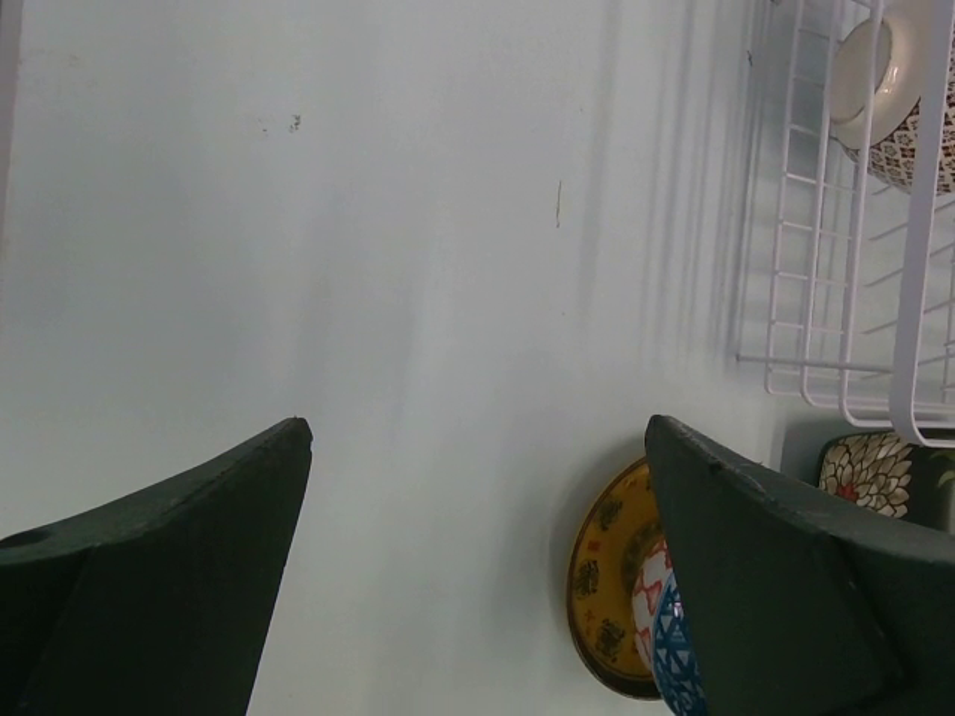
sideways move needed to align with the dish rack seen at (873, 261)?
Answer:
28.3 centimeters to the right
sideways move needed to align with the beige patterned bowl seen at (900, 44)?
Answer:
20.3 centimeters to the right
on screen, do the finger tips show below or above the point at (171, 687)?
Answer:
above
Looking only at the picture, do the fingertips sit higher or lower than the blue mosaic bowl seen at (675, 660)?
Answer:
higher
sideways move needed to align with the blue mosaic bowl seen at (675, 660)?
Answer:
9.3 centimeters to the right
